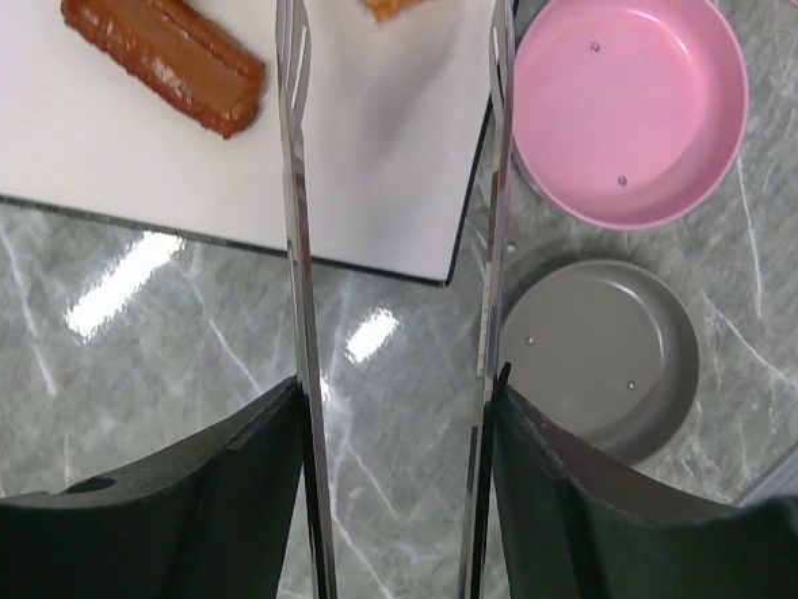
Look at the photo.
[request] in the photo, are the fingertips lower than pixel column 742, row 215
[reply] Yes.
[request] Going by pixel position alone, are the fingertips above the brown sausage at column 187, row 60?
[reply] No.
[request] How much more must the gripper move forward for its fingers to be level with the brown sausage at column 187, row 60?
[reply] The brown sausage at column 187, row 60: 121 mm.
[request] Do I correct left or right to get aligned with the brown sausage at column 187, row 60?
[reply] Hmm, left.
